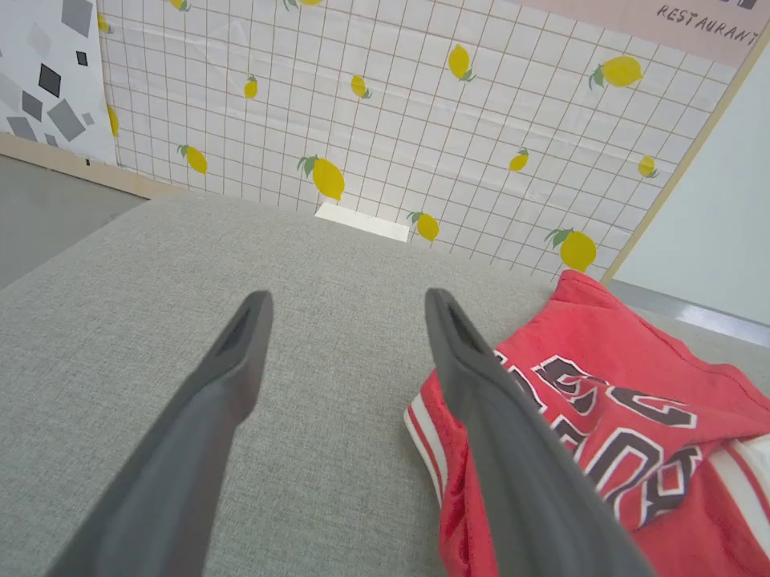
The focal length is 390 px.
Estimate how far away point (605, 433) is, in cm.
17.4
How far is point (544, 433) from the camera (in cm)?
6.4
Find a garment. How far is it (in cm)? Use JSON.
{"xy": [710, 463], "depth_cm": 17.2}
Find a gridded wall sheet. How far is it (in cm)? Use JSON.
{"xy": [489, 121], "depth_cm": 76.8}
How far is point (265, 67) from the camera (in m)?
0.809
